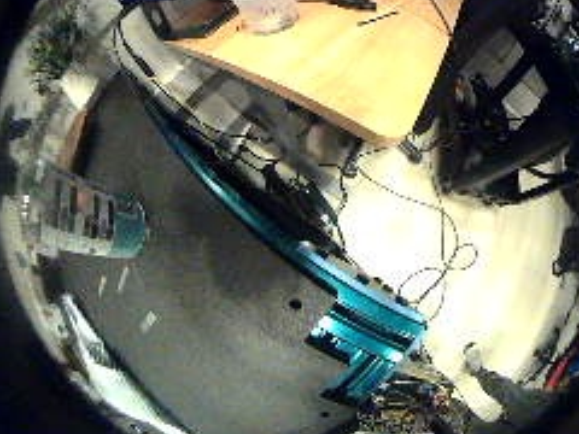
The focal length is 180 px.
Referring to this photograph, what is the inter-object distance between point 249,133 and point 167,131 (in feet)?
3.05

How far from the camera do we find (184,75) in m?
0.54

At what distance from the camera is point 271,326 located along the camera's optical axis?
0.471ft

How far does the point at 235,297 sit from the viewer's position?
0.15 m

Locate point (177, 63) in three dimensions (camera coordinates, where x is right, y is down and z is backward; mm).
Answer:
(-485, -549, -492)

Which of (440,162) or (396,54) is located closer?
(396,54)

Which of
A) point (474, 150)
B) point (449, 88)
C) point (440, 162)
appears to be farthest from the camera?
point (440, 162)

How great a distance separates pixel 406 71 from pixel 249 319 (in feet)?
1.06

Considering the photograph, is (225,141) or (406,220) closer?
(406,220)

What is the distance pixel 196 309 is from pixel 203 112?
90.5 cm

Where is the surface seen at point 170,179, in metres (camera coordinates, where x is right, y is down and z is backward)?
(-0.134, -0.033, -0.184)

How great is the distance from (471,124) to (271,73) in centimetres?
109.3

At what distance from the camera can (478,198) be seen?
0.71 meters

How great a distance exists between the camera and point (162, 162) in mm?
191

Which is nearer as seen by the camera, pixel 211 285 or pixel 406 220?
pixel 211 285

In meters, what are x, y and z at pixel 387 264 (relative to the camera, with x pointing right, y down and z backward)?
(0.472, 0.259, -0.838)

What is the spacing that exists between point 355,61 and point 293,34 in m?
0.13

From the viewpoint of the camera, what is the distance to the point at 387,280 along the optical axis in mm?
829

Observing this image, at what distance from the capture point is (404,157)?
86.0 cm

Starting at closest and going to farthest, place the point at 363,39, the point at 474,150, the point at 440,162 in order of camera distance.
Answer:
the point at 363,39 → the point at 474,150 → the point at 440,162

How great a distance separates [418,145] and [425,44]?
0.89 meters

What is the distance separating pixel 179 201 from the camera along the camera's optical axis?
176mm

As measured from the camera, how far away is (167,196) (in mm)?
181
